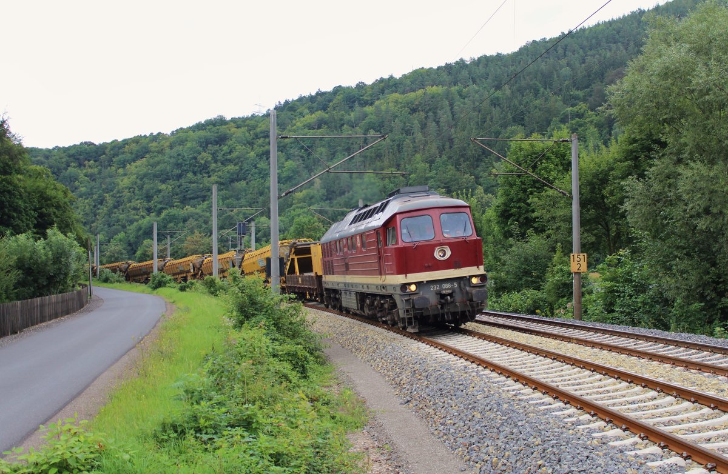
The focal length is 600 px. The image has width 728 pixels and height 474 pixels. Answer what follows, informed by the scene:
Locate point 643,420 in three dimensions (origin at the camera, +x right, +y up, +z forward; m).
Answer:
(3.36, -2.21, 7.18)

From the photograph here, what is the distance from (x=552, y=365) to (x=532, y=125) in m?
51.7

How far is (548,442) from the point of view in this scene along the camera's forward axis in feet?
21.0

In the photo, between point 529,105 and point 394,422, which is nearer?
point 394,422

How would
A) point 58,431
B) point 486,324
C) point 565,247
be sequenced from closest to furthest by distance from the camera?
point 58,431
point 486,324
point 565,247

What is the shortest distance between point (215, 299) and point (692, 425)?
24806 millimetres

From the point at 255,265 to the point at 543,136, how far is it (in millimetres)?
28844

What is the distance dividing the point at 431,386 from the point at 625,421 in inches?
142

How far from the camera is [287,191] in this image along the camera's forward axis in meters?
19.1

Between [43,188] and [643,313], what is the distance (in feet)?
144

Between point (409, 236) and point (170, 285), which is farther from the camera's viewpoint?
point (170, 285)

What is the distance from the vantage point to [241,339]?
11.1m

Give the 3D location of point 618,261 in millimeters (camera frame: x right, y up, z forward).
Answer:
(10785, -1041, 25281)

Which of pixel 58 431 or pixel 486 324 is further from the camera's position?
pixel 486 324

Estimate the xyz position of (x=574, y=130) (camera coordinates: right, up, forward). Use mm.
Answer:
(20460, 10422, 58062)

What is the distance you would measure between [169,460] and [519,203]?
38.5m

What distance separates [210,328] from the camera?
15242mm

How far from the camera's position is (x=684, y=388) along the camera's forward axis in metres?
8.05

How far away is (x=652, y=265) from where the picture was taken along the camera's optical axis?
20859 mm

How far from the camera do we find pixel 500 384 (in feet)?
30.8

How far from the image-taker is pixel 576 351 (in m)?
12.4

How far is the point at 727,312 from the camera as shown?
19.7 m

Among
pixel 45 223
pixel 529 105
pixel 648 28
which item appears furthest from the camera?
pixel 529 105
